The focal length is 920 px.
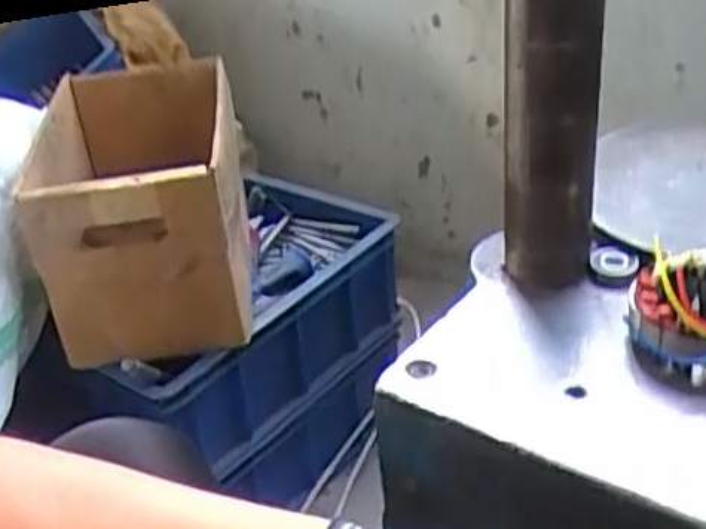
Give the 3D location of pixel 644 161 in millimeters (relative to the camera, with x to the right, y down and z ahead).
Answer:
(248, -88, 794)

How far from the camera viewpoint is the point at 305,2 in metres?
1.500

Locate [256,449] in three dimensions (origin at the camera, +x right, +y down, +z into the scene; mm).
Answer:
(-105, 201, 996)

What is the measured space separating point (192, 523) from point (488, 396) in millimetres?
254

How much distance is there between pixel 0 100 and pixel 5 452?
0.771 m

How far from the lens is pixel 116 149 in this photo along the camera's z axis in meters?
1.091

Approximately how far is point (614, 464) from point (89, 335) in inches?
21.00

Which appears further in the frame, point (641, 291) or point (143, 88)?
point (143, 88)

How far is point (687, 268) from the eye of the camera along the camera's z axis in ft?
2.086

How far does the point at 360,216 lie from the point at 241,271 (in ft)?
0.801

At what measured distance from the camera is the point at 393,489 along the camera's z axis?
2.187 ft

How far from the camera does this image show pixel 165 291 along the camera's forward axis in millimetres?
850

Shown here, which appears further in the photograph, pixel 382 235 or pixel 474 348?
pixel 382 235

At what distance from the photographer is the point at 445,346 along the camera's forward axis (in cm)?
64.9

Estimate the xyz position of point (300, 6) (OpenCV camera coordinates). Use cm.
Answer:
(-8.6, -42.6, 151.9)

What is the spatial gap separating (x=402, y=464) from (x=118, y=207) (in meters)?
0.376

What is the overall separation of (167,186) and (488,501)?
0.413 metres

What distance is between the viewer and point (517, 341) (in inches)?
25.90

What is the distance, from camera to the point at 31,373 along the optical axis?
962 millimetres

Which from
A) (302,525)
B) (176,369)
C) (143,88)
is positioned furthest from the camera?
(143,88)

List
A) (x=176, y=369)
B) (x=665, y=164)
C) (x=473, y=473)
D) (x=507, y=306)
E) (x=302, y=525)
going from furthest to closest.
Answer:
1. (x=176, y=369)
2. (x=665, y=164)
3. (x=507, y=306)
4. (x=473, y=473)
5. (x=302, y=525)

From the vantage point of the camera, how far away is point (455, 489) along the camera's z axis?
621 mm
